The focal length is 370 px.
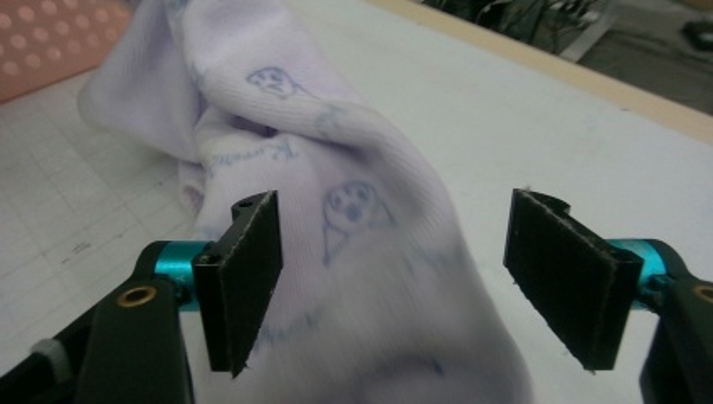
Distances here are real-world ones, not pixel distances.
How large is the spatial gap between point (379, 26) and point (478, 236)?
25.1 centimetres

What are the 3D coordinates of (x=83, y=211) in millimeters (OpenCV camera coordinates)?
(-166, 6, 220)

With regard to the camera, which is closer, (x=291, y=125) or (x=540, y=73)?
(x=291, y=125)

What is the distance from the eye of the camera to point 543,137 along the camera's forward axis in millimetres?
263

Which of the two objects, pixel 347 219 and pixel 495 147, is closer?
pixel 347 219

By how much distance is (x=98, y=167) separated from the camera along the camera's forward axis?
24.2 cm

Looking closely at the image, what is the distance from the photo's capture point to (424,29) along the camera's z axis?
0.36 m

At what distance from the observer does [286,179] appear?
13.4cm

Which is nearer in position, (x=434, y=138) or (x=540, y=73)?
(x=434, y=138)

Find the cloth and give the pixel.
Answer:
(353, 209)

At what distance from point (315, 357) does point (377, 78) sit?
0.24 metres

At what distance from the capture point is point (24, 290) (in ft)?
0.62

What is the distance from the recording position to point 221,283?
67mm

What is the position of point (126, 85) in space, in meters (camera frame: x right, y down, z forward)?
(-0.124, -0.063, 0.197)

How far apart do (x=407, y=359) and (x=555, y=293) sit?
0.08m

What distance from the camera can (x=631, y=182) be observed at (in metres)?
0.24

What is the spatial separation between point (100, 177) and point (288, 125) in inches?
6.94

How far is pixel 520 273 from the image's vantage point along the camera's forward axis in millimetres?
94
